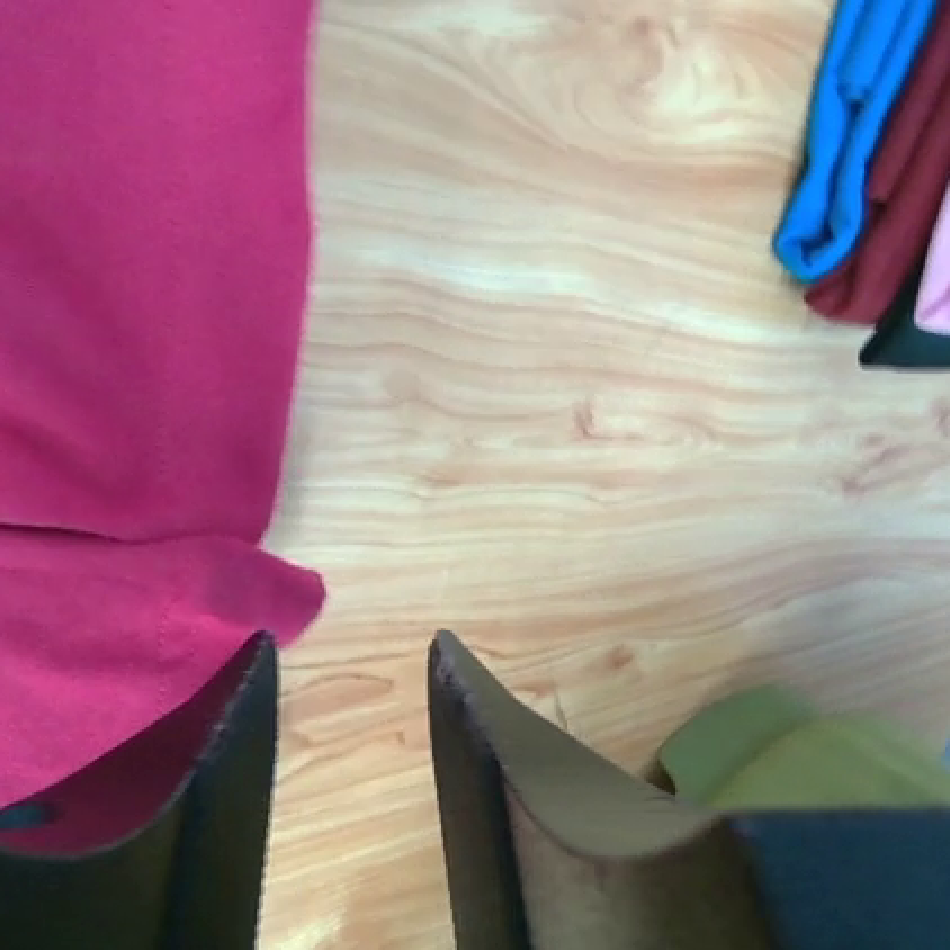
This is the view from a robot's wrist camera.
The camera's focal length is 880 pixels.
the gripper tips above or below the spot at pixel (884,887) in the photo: Above.
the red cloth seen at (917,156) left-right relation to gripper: Right.
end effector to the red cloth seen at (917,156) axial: 102 mm.
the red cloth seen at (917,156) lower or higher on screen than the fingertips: Higher.
